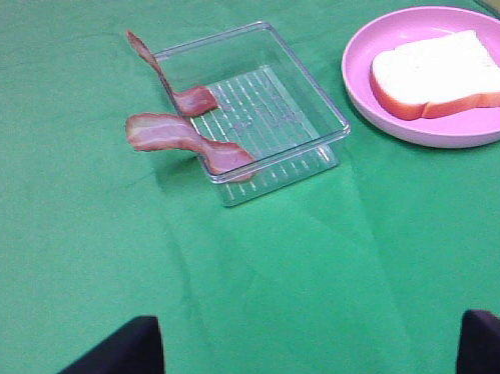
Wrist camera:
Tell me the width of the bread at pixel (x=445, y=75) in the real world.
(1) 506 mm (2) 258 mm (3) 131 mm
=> 3
